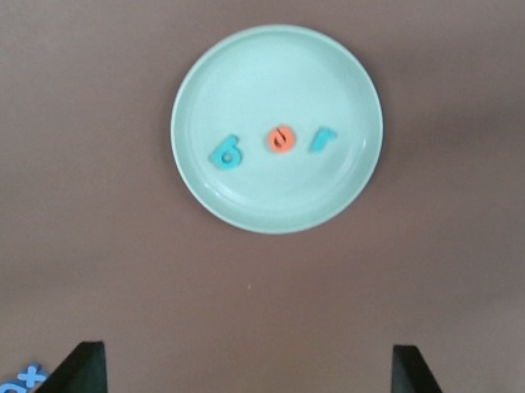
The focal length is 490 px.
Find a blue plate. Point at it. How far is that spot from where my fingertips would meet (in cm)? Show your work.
Where the fingertips would meet: pixel (253, 355), depth ≈ 16.4 cm
Blue plate: pixel (278, 117), depth ≈ 47.2 cm
Forward = object depth - fingertip depth = 47.2 - 16.4 = 30.8 cm
Right of the fingertips ≈ 0.3 cm
Down from the fingertips ≈ -11.9 cm
Total distance = sqrt(forward^2 + right^2 + down^2) = sqrt(30.8^2 + 0.3^2 + (-11.9)^2) = 33.0 cm
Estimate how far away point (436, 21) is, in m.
0.460
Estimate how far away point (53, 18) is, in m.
0.428
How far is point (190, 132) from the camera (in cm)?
46.1
